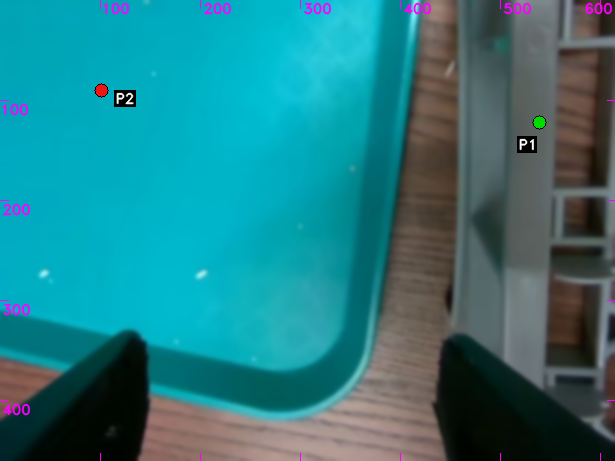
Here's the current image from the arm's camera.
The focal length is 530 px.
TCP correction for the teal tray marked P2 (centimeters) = 8.7 to the left; 0.5 up
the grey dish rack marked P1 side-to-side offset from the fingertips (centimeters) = 5.1 to the right
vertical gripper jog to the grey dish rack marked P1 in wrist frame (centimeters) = 3.5 up
